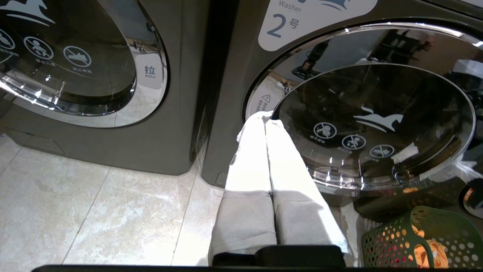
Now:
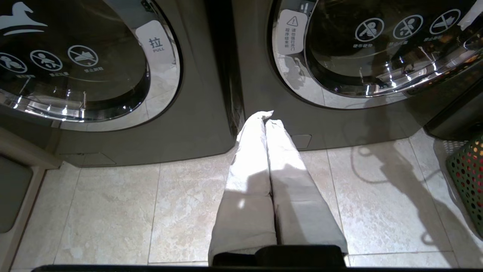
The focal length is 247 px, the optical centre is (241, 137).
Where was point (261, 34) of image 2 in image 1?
[241, 94]
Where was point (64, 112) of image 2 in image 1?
[37, 95]
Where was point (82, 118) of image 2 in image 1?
[53, 105]
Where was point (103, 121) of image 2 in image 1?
[72, 114]
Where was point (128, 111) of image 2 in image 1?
[101, 113]
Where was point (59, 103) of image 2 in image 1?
[34, 85]
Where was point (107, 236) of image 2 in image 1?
[25, 227]
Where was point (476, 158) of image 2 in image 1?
[382, 241]
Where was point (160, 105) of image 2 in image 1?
[131, 114]
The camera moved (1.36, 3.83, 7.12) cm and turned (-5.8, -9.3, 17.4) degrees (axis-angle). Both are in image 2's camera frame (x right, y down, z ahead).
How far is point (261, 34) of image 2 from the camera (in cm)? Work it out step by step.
In image 1: (241, 94)
Lens distortion: small
Without the rotation = (241, 94) rotated by (5.8, 9.3, -17.4) degrees = (264, 63)
Parallax in y = 63 - 34 = 29 px
Pixels from centre = 63 - 137 = -74 px
Depth = (focal length · move down - pixels from centre · move ahead) / parallax = (247 · 3.83 - (-74) · 7.12) / 29 = (946.01 - (-526.88)) / 29 = 1472.89 / 29 = 50.8 cm
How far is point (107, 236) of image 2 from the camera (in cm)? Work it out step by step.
In image 1: (25, 227)
Lens distortion: small
Without the rotation = (25, 227) rotated by (5.8, 9.3, -17.4) degrees = (120, 238)
Parallax in x = 120 - 107 = 13 px
Pixels from centre = 120 - 241 = -121 px
Depth = (focal length · move right - pixels from centre · move ahead) / parallax = (247 · 1.36 - (-121) · 7.12) / 13 = (335.92 - (-861.52)) / 13 = 1197.44 / 13 = 92.1 cm
